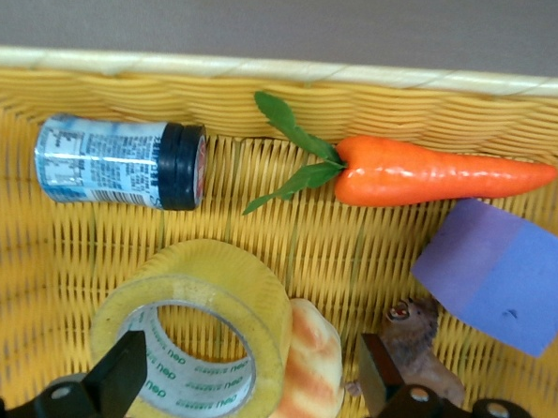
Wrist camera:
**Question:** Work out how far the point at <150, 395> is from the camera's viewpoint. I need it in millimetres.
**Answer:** 218 millimetres

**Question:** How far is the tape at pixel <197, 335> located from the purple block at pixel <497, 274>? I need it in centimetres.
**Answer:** 19.8 centimetres

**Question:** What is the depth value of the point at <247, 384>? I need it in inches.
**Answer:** 8.5 inches

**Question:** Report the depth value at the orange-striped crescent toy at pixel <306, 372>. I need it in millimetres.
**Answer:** 233 millimetres

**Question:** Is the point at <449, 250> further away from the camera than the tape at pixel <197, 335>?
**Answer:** No

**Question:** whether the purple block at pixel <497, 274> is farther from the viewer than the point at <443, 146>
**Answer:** No

